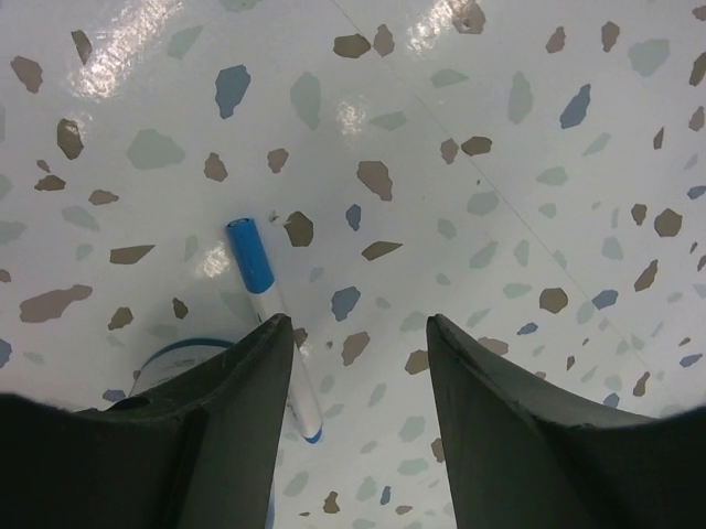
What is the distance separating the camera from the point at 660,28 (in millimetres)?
182

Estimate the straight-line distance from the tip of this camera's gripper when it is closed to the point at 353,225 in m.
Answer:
0.057

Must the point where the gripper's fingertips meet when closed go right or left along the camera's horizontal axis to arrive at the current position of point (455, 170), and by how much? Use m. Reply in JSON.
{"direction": "right", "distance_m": 0.042}

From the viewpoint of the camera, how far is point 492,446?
73mm

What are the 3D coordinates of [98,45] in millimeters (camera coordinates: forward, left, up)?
(147, 90, 77)

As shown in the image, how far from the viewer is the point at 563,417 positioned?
0.062 meters

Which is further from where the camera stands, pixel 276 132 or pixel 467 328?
pixel 467 328

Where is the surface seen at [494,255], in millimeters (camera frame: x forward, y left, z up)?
(212, -65, 8)

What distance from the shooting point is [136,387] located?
0.612ft

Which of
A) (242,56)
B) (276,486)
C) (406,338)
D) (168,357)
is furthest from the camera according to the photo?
(276,486)

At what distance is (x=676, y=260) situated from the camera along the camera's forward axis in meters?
0.237

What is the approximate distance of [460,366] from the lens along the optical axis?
0.315ft

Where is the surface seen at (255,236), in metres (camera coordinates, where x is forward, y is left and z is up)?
(0.178, 0.043, 0.014)

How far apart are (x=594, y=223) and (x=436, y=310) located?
90mm

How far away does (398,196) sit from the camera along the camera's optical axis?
0.190 metres

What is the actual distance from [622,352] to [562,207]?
0.362ft

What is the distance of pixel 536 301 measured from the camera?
22.9 cm

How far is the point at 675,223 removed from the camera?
0.742 ft

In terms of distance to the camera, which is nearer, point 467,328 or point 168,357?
point 168,357

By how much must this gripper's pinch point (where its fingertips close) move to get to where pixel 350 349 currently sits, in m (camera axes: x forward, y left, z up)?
(0.069, 0.004, -0.022)

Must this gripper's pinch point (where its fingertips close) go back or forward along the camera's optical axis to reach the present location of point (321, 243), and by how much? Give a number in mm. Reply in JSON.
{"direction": "forward", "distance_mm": 42}

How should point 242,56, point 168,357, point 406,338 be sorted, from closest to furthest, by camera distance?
point 242,56, point 168,357, point 406,338

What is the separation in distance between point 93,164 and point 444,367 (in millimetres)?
146

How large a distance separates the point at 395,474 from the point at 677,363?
0.628 feet

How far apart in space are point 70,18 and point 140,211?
0.221ft

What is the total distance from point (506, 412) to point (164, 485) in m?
0.051
